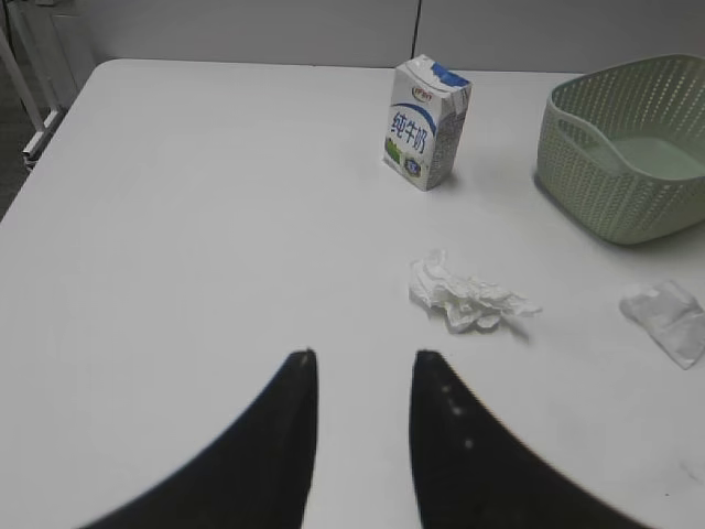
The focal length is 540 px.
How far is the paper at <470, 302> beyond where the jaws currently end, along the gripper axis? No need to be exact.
0.25 metres
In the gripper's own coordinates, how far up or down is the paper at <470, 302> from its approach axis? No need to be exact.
0.11 metres down
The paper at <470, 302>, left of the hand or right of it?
Right
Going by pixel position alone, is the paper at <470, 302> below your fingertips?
No
